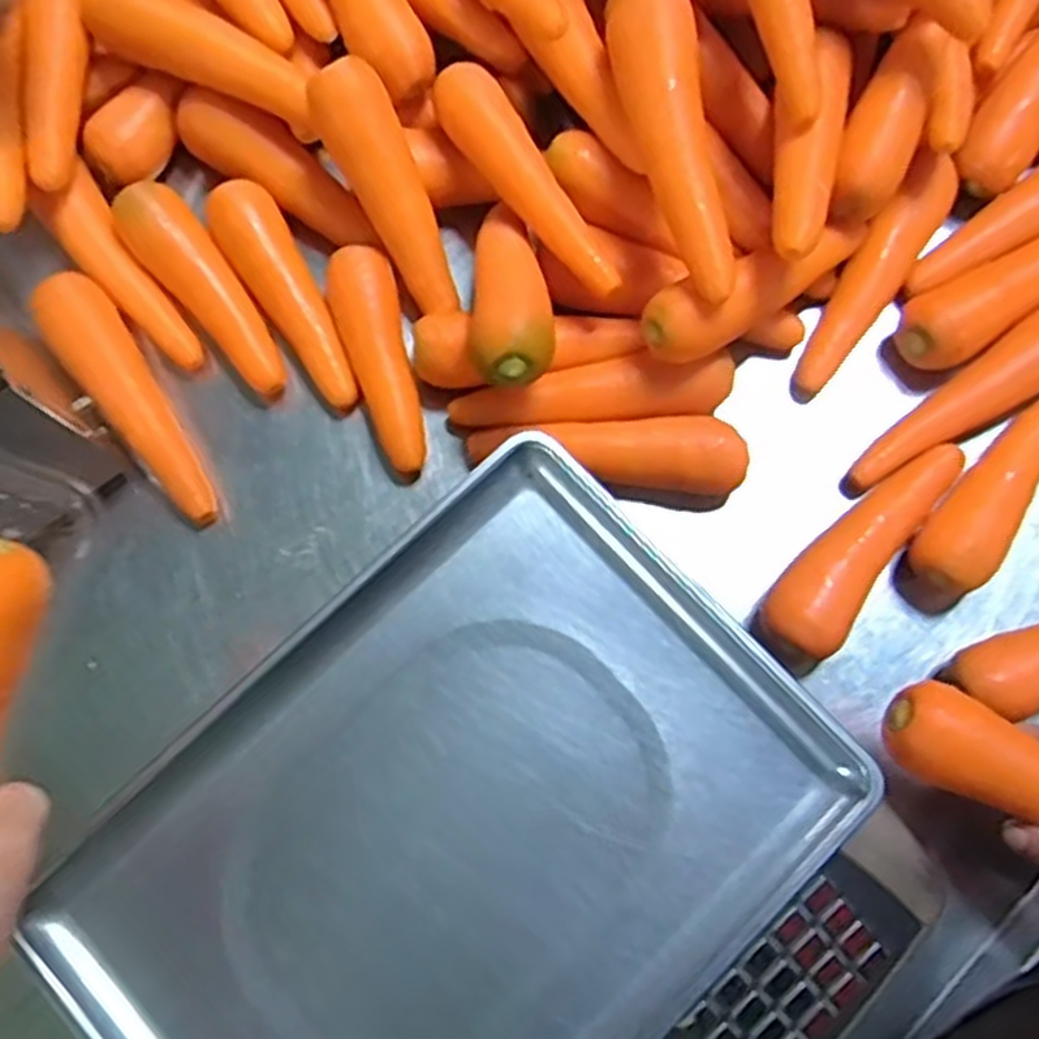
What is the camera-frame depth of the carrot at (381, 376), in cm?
57.1
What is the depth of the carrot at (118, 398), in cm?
57.0
